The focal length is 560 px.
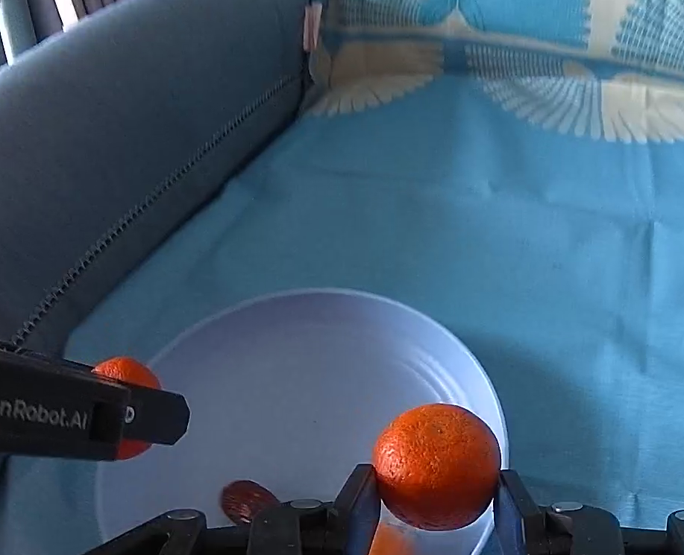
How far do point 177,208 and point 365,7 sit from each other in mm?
303

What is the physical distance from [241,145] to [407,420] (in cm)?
41.7

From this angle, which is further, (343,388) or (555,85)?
(555,85)

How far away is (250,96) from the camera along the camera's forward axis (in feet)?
1.660

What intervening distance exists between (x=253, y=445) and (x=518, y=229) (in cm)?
22.3

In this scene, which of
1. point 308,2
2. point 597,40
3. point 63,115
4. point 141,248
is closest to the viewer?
point 63,115

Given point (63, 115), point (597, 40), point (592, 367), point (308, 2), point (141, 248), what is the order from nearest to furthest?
point (592, 367) → point (63, 115) → point (141, 248) → point (597, 40) → point (308, 2)

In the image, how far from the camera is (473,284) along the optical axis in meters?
0.338

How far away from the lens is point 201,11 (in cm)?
46.4

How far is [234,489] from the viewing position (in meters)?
0.236

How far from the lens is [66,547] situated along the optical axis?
23.9 cm

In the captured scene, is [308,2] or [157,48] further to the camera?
[308,2]

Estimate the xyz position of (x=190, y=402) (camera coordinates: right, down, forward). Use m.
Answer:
(-0.083, 0.064, 0.288)

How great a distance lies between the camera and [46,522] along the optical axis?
0.819 feet

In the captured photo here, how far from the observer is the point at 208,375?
0.298m

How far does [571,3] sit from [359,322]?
1.291ft

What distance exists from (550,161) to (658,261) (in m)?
0.133

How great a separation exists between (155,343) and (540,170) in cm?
30.6

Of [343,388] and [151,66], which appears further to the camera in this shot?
[151,66]

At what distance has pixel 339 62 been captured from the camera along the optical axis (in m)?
0.595

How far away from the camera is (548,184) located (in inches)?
15.67

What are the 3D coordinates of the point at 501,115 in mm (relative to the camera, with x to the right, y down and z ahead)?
(139, -151, 481)

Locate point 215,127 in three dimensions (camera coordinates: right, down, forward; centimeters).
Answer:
(-11.3, -13.1, 47.1)
